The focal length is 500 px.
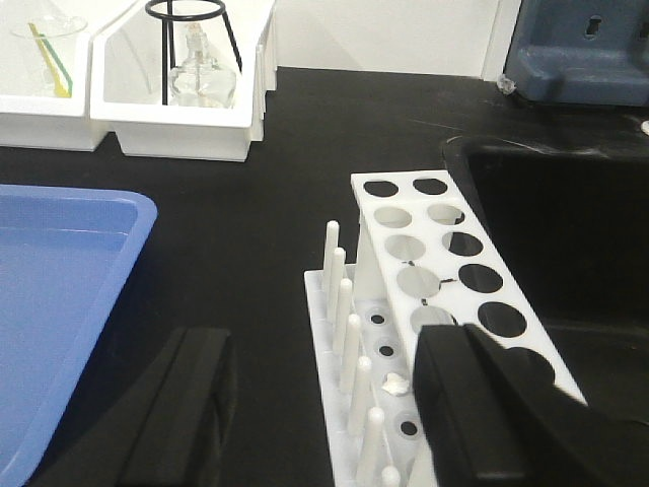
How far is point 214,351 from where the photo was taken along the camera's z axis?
3.98 inches

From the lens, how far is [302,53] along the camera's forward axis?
0.72 metres

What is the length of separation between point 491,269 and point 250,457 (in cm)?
17.1

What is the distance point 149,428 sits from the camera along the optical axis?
0.08m

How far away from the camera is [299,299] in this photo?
0.38 m

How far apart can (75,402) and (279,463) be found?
13.1 cm

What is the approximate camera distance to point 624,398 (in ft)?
2.03

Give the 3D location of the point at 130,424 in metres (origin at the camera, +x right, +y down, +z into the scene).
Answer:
(-0.031, 0.031, 0.081)

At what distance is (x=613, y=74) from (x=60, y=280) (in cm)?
65.0

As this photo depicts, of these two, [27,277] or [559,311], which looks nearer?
[27,277]

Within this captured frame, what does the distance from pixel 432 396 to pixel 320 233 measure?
1.129 ft

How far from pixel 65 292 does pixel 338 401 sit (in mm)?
219

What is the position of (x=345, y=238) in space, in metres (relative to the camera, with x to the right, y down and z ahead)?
(0.018, 0.008, 0.436)

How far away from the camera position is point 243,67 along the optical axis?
1.567 feet

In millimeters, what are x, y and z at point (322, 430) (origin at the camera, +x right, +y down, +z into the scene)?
(-1, 119, 300)

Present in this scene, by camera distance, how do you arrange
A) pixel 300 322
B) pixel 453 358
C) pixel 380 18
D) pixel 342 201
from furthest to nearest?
pixel 380 18
pixel 342 201
pixel 300 322
pixel 453 358

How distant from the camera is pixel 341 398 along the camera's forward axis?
30.8cm

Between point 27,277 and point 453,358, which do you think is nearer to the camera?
point 453,358

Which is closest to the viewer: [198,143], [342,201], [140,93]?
[342,201]

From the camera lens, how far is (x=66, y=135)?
1.701ft

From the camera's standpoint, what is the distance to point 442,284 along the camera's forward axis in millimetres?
263

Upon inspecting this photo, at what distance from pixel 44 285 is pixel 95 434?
1.141 ft

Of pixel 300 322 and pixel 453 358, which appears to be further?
pixel 300 322
